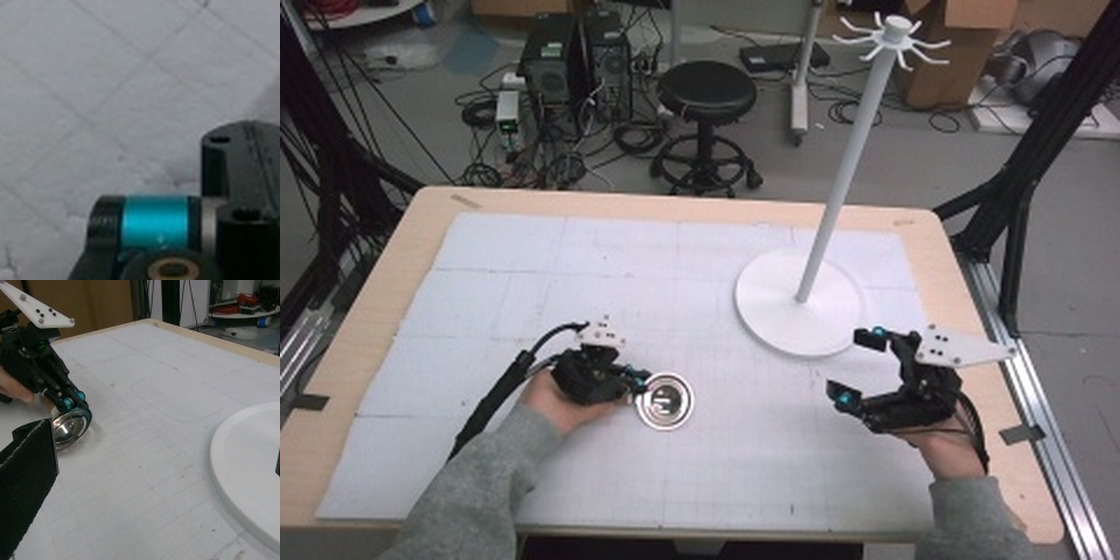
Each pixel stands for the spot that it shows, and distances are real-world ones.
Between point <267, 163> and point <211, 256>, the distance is 1.8 centimeters.
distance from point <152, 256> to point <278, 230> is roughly 1.5 centimeters
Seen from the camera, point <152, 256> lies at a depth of 6.9 centimeters.
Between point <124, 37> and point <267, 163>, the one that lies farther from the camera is point <124, 37>.
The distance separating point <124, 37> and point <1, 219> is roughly 4.6 centimeters.
